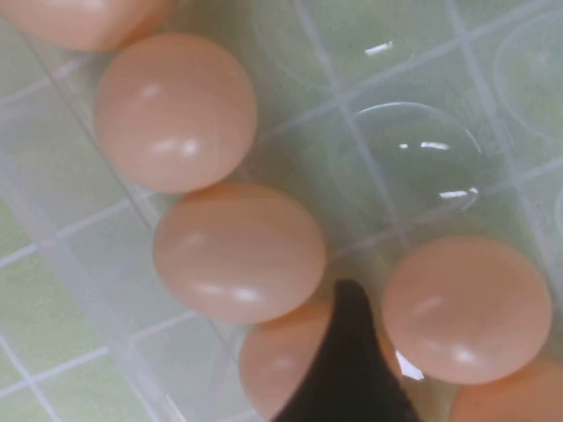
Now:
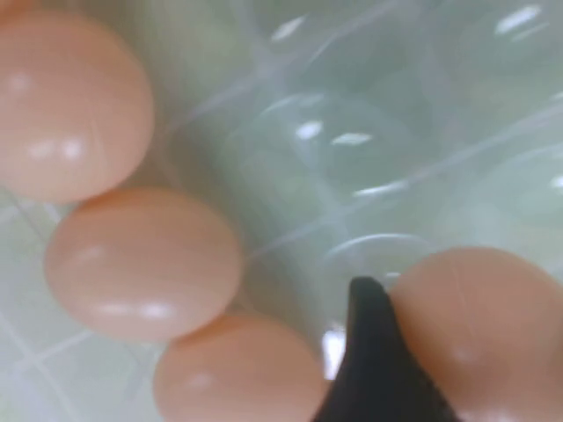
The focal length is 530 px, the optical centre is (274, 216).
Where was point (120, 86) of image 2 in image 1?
[235, 93]
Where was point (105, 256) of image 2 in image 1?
[207, 243]
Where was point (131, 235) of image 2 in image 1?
[231, 225]
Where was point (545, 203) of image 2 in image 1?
out of view
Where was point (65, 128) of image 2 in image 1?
[186, 129]
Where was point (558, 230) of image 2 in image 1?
out of view
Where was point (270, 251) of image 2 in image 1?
[346, 247]
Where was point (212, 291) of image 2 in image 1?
[298, 280]
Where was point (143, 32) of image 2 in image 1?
[246, 42]
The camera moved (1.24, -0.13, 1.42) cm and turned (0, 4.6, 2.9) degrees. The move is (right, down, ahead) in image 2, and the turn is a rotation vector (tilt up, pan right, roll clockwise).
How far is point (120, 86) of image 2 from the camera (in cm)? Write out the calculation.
Match in image 1: (235, 93)
Lens distortion: small
Without the rotation = (235, 93) rotated by (0, -4.6, -2.9) degrees = (186, 95)
Parallax in x = 186 - 120 = 66 px
Pixels from centre = 186 - 274 = -88 px
Depth = (focal length × move right - pixels from centre × move ahead) / parallax = (530 × 1.24 - (-88) × 1.42) / 66 = (657.2 - (-124.96)) / 66 = 782.16 / 66 = 11.9 cm
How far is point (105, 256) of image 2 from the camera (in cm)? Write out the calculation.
Match in image 1: (207, 243)
Lens distortion: small
Without the rotation = (207, 243) rotated by (0, -4.6, -2.9) degrees = (165, 248)
Parallax in x = 165 - 105 = 60 px
Pixels from centre = 165 - 274 = -109 px
Depth = (focal length × move right - pixels from centre × move ahead) / parallax = (530 × 1.24 - (-109) × 1.42) / 60 = (657.2 - (-154.78)) / 60 = 811.98 / 60 = 13.5 cm
